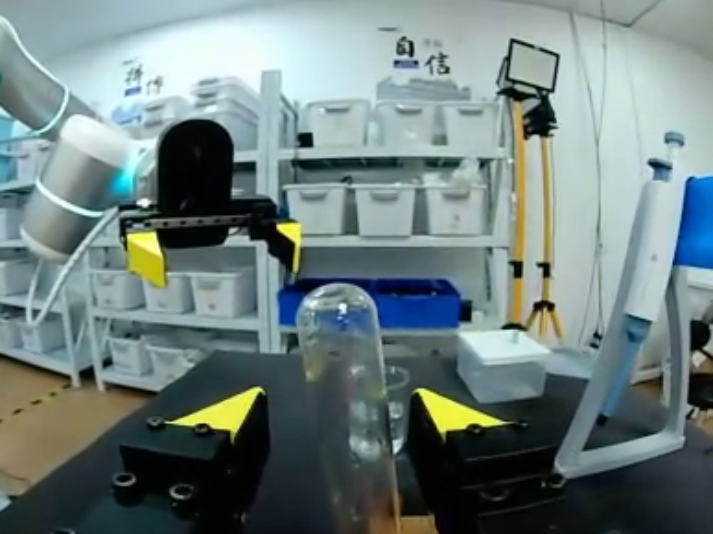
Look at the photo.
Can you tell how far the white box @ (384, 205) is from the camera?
About 170.6 centimetres.
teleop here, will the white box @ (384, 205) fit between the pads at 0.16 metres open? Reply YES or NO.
NO.
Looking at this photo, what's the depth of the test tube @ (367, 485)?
About 9.0 centimetres.
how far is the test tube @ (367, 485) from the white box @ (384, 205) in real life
About 164.9 centimetres.
